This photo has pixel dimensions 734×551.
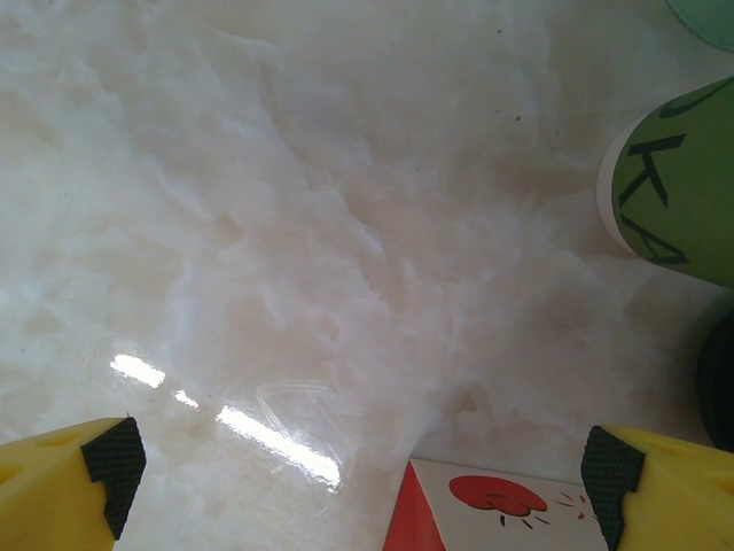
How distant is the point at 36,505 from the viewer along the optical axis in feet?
0.218

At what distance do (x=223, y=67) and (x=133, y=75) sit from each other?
0.031m

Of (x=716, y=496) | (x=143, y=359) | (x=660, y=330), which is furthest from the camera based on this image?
(x=660, y=330)

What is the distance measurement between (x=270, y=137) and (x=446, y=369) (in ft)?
0.379

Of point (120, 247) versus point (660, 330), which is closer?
point (120, 247)

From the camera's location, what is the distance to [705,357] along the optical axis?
0.618 feet

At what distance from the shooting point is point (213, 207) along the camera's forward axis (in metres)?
0.167

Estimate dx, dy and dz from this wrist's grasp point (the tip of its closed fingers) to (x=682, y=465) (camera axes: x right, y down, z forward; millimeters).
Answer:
(52, -4, -22)

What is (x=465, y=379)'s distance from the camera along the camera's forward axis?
19.0cm

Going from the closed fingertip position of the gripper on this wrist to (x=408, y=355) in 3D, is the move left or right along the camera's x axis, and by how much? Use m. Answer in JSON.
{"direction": "right", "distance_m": 0.019}

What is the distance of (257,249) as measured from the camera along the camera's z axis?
0.172m

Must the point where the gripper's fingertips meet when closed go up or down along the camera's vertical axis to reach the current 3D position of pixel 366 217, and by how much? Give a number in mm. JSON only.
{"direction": "up", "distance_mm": 58}

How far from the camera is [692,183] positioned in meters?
0.126

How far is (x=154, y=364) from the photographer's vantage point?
6.90 inches

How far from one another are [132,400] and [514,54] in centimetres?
19.9

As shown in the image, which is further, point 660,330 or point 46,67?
point 660,330

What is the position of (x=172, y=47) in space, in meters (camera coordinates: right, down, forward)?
(-0.065, -0.081, 0.156)

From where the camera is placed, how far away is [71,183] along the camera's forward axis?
161 millimetres

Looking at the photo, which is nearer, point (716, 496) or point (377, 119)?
point (716, 496)

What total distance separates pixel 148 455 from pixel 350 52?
175 millimetres

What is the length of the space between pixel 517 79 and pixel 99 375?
0.197 metres

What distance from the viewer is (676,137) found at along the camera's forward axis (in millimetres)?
136

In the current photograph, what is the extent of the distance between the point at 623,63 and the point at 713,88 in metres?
0.045

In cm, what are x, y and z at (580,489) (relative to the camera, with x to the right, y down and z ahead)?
(9.9, 9.4, 20.0)

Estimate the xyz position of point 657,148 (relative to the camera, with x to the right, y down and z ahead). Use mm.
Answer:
(96, -42, 143)

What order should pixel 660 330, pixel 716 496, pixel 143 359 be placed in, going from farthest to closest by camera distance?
pixel 660 330 → pixel 143 359 → pixel 716 496

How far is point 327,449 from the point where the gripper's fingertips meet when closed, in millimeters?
104
